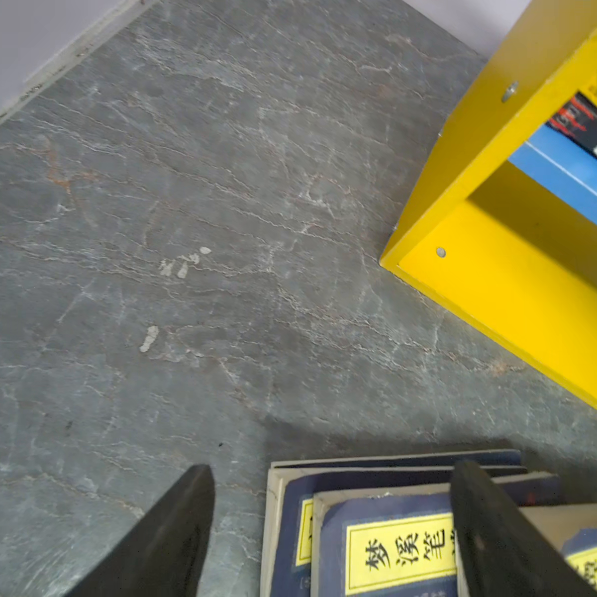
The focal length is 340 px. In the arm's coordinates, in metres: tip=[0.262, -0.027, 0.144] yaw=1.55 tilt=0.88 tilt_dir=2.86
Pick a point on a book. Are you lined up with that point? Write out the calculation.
Book: pixel (577, 121)
Where the gripper would land if lowered straight down: (258, 459)
Gap right in the picture: about 0.116 m
Gap up in the picture: about 0.137 m
Picture right, in the arm's axes = (cos(yaw), sin(yaw)) = (cos(1.55), sin(1.55)) = (0.021, 1.000)
Picture up, in the arm's axes = (-sin(yaw), cos(yaw)) = (-1.000, 0.021)
Move = gap right * picture right + gap up * picture up = 0.116 * (0.021, 1.000) + 0.137 * (-1.000, 0.021) = (-0.135, 0.119) m
Target = tip + move = (0.262, -0.027) + (-0.135, 0.119) = (0.127, 0.092) m
Distance to move = sqrt((-0.135)^2 + 0.119^2) = 0.180 m
Lined up (within 0.02 m)? 0.180 >= 0.02, so no
